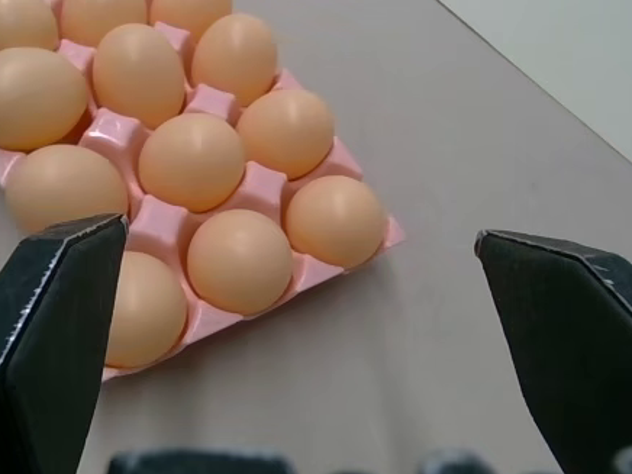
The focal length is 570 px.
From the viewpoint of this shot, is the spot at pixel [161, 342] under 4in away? No
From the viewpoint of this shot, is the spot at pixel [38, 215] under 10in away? Yes
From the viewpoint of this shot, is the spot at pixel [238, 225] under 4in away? No
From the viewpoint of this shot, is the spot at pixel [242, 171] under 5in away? No
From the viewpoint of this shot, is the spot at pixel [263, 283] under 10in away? Yes
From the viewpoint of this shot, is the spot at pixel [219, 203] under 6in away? No
